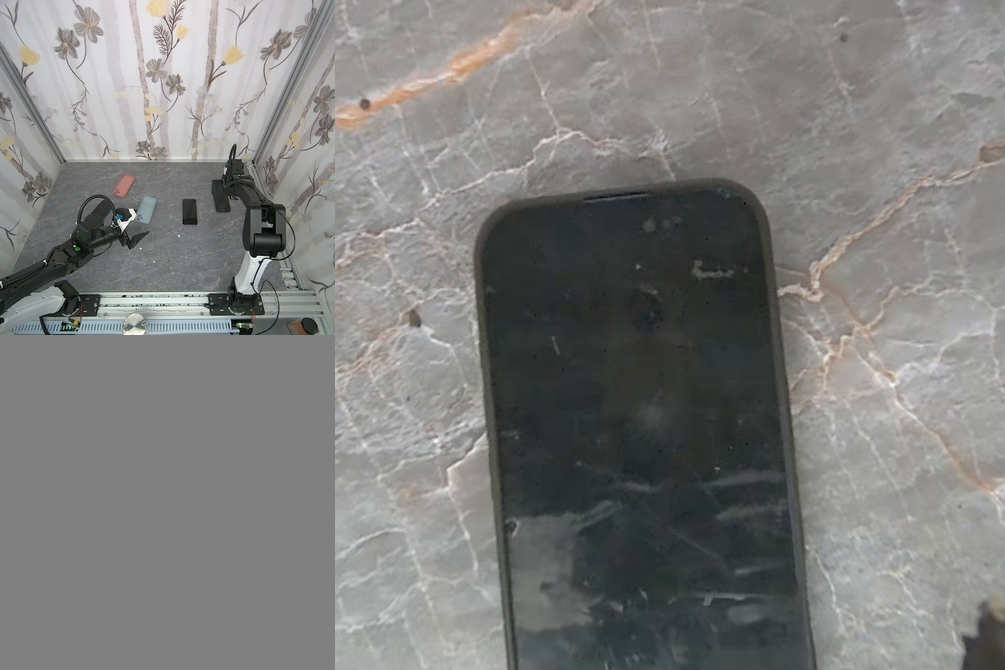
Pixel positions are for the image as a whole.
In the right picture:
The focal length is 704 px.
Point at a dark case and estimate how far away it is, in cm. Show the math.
Position in the image: (648, 525)
Edge pixels: (496, 536), (799, 507)
Apparent size = sqrt((799 - 496)^2 + (536 - 507)^2) = 304 px
Physical size ≈ 7.4 cm
Depth = focal length * physical size / apparent size = 704 * 7.4 / 304 = 17.1 cm
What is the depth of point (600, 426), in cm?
17.3
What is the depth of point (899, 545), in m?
0.18
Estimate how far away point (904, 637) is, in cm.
17.7
